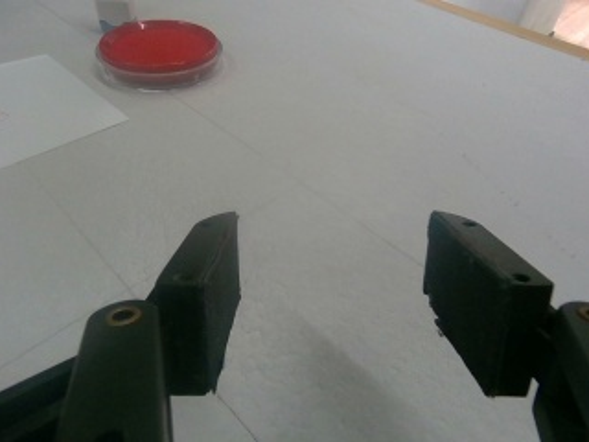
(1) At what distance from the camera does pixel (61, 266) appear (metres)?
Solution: about 0.153 m
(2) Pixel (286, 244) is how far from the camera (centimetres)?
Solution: about 16.9 cm
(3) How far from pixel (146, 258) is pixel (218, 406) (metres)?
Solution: about 0.066 m
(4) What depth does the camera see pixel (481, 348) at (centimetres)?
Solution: about 7.7 cm
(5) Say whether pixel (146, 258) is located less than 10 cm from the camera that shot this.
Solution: nope
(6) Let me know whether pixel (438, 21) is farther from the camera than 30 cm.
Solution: yep
